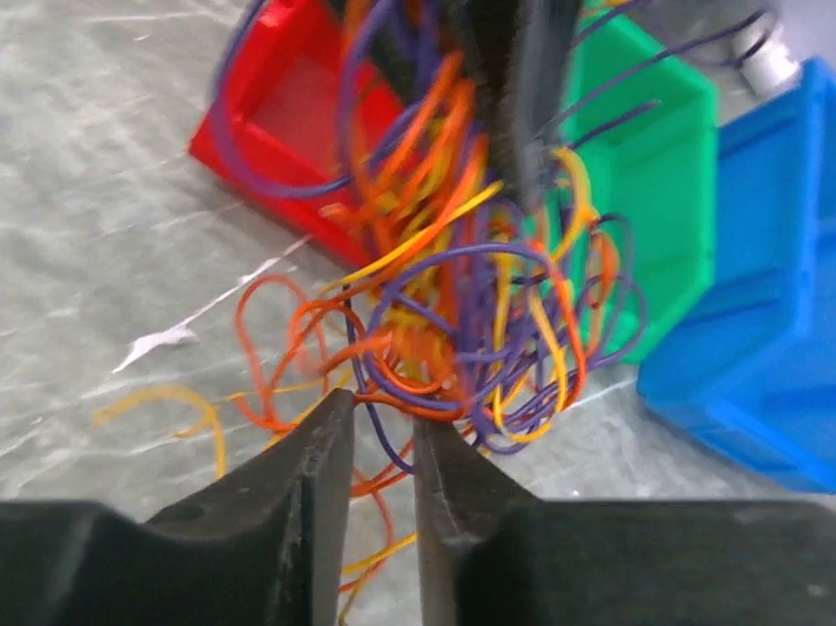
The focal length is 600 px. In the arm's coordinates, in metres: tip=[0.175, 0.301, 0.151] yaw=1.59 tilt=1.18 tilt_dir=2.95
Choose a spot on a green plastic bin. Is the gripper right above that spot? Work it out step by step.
Green plastic bin: at (649, 158)
Spot straight below the gripper: (251, 440)
Error right in the image ≈ 0.242 m
Error up in the image ≈ 0.191 m
Image right, in the arm's axes = (cos(yaw), sin(yaw)) = (cos(1.59), sin(1.59)) = (-0.019, 1.000)
Image up, in the arm's axes = (-sin(yaw), cos(yaw)) = (-1.000, -0.019)
Move = error right × image right + error up × image up = 0.242 × (-0.019, 1.000) + 0.191 × (-1.000, -0.019) = (-0.196, 0.238) m
Goal = tip + move = (0.175, 0.301) + (-0.196, 0.238) = (-0.021, 0.539) m
Distance to move = √((-0.196)² + 0.238²) = 0.308 m
Lined up (within 0.02 m)? 0.308 ≥ 0.02, so no
